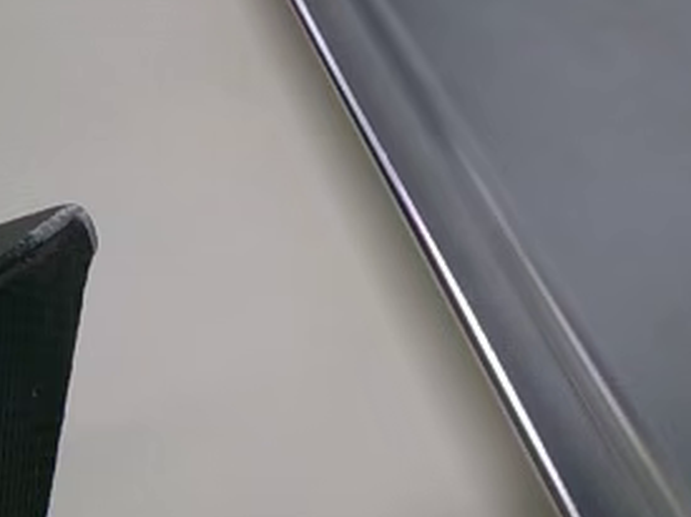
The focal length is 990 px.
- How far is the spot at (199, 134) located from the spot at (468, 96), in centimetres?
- I get 6.1 centimetres.
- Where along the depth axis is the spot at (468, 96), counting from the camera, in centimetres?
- About 22.1 centimetres.
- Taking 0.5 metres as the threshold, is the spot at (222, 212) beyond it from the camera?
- No.
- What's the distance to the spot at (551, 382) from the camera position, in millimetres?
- 152 millimetres.
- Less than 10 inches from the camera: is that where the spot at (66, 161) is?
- Yes.
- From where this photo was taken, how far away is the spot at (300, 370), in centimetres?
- Estimated at 17.5 centimetres.
